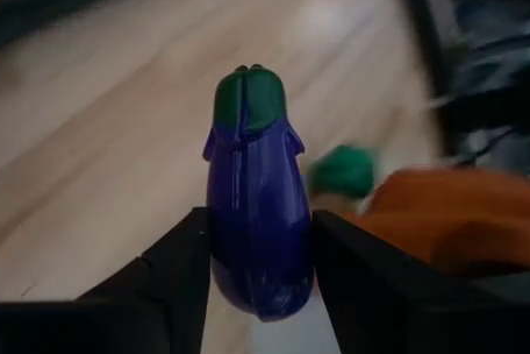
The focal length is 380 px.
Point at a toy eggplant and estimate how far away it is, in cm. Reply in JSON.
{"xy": [257, 199], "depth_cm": 9.6}
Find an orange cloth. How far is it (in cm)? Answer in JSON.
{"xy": [510, 231], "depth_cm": 19.6}
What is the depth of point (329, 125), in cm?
33.9
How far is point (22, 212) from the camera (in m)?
0.166
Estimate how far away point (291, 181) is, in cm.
9.9
